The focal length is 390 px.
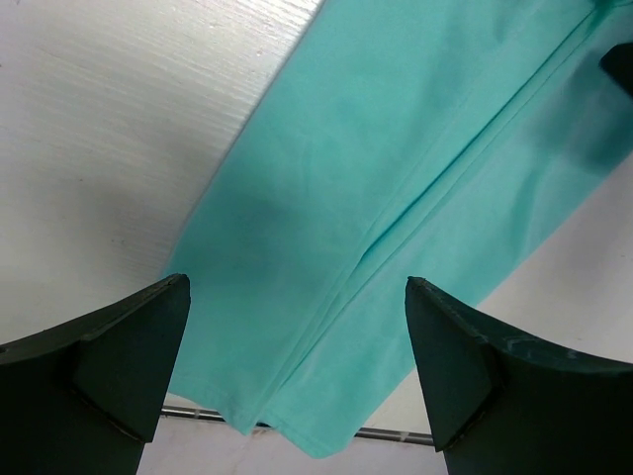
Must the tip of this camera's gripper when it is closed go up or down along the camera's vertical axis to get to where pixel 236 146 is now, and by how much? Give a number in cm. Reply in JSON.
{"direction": "up", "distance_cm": 7.0}

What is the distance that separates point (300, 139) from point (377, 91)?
5.2 cm

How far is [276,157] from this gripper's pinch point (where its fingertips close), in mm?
102

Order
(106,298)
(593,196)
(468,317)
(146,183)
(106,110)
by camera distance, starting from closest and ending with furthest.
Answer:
(468,317), (106,110), (146,183), (106,298), (593,196)

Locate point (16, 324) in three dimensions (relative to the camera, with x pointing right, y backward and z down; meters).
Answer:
(-0.183, -0.240, 0.052)

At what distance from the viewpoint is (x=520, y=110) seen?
24.6 cm

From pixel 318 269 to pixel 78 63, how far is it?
0.180m

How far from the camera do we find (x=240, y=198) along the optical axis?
9.19 inches

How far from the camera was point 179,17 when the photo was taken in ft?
0.601

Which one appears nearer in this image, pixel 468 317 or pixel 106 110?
pixel 468 317

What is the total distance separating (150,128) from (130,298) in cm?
12.1

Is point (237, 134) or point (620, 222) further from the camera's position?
point (620, 222)

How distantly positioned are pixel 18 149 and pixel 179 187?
8.0 centimetres

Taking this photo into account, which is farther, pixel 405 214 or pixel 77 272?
pixel 405 214

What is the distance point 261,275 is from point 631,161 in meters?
0.287

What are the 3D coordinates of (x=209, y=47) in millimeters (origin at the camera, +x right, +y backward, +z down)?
(-50, -192, -97)

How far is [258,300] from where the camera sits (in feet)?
0.893

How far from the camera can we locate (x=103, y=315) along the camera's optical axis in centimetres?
10.2

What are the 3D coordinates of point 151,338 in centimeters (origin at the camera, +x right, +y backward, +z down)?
(-4.7, -11.7, 2.9)

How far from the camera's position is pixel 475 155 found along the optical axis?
0.255 m

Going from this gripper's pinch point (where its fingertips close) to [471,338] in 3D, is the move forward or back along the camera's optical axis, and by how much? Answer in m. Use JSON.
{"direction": "back", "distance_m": 0.062}

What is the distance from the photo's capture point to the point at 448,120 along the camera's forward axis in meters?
0.239

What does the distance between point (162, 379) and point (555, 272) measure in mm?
328

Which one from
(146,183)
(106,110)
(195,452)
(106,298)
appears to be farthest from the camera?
(195,452)

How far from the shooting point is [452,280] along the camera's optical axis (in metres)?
0.305

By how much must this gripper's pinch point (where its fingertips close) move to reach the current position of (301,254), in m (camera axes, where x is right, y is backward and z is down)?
(0.000, -0.113, -0.008)

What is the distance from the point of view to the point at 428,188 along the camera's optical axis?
10.23 inches
